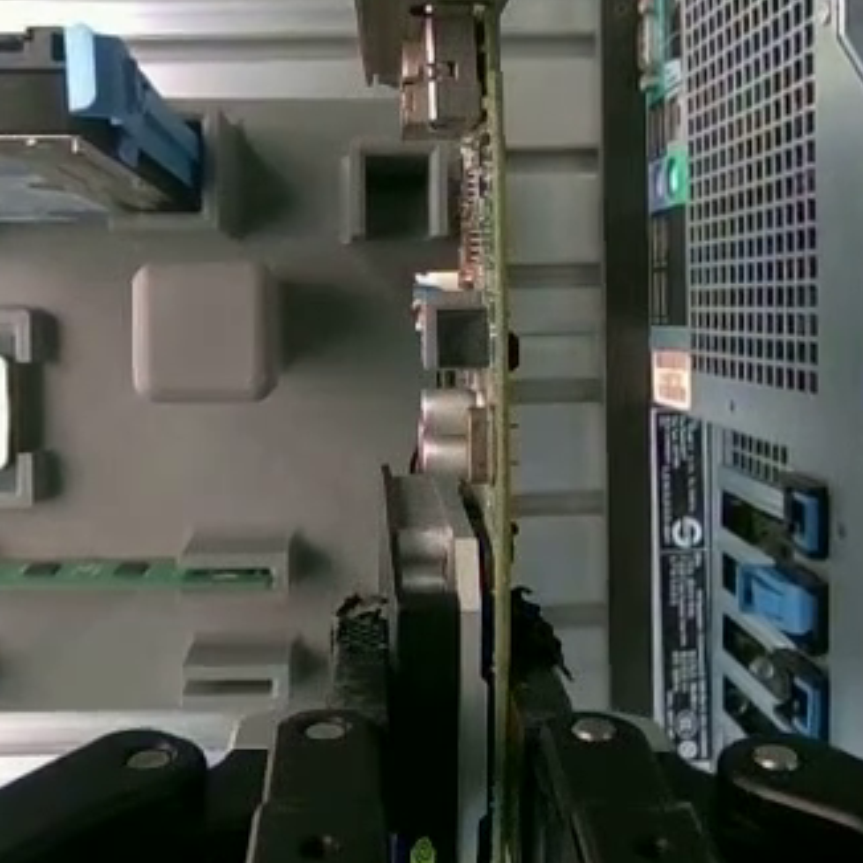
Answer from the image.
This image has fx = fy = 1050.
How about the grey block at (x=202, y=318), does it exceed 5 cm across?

No

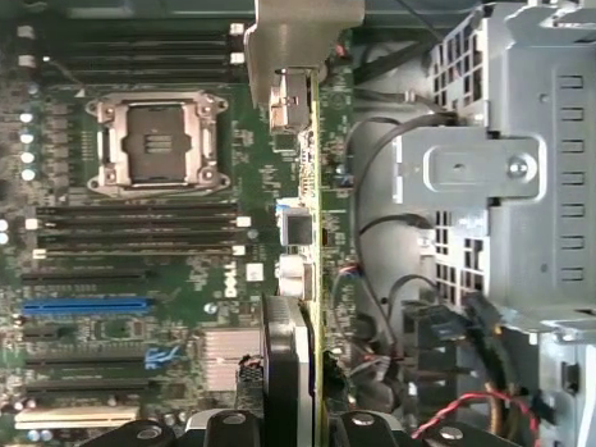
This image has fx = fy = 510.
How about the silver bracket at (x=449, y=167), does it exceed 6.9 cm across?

No

